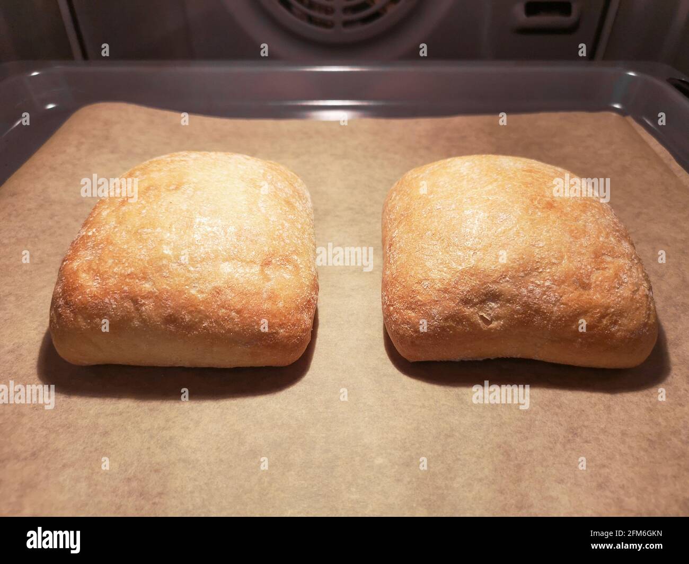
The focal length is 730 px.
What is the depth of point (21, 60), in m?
0.37
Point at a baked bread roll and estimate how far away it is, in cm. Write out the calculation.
Position in the image: (510, 269)
Edges: (382, 227), (655, 314)
Apparent span = sqrt((655 - 382)**2 + (314 - 227)**2) = 287 px
Real span ~ 10.5 cm
Distance from the camera = focal length * real span / apparent span = 730 * 10.5 / 287 = 26.7 cm
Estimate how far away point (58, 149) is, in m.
0.36
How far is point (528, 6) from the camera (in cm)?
36.0
